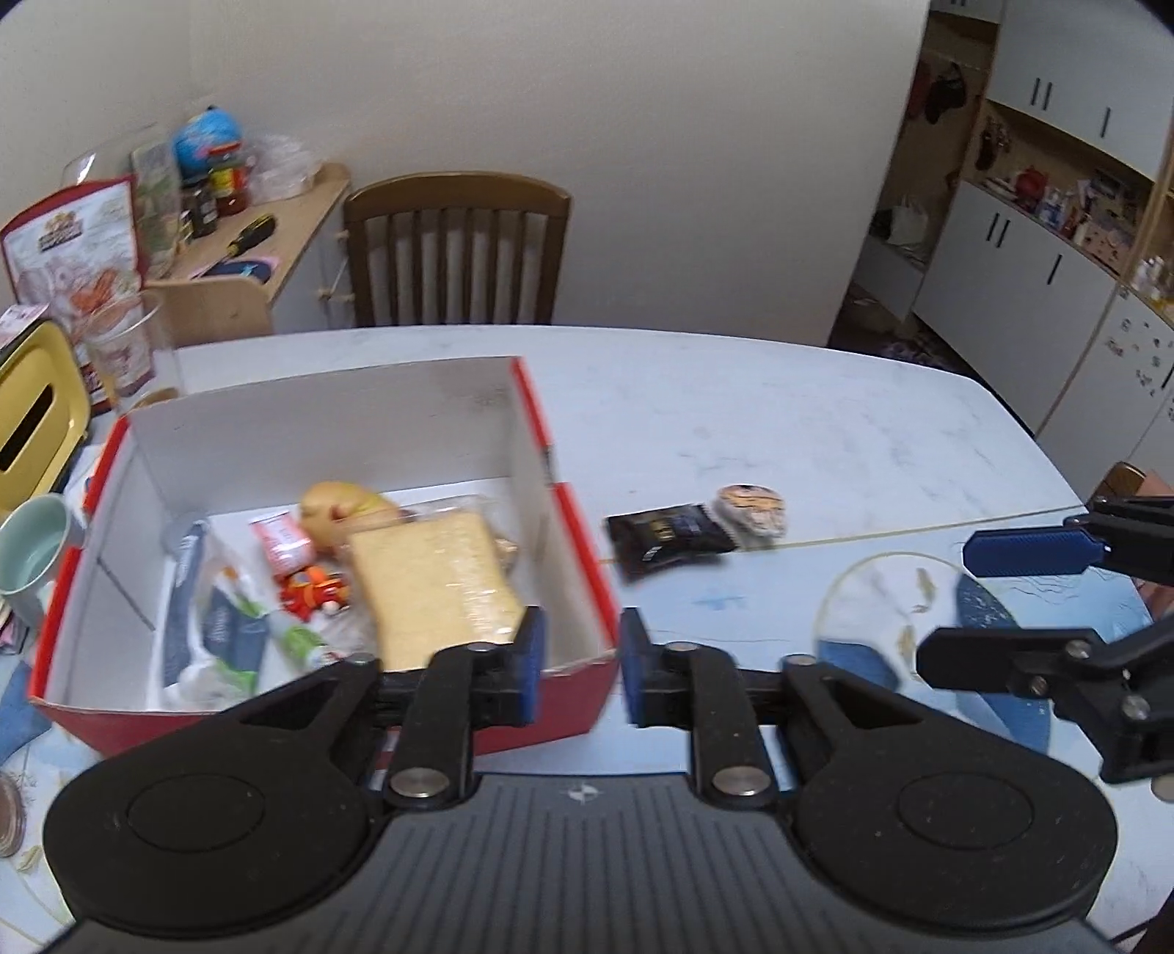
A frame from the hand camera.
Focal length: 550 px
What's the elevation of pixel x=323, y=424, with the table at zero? about 7.1 cm
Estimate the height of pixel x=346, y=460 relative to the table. about 3.7 cm
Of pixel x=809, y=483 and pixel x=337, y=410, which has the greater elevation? pixel x=337, y=410
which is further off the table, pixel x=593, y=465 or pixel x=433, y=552 pixel x=433, y=552
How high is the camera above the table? about 29.8 cm
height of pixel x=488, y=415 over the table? about 6.4 cm
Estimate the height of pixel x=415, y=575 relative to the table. about 5.9 cm
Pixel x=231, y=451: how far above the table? about 6.0 cm
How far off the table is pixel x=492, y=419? about 5.9 cm
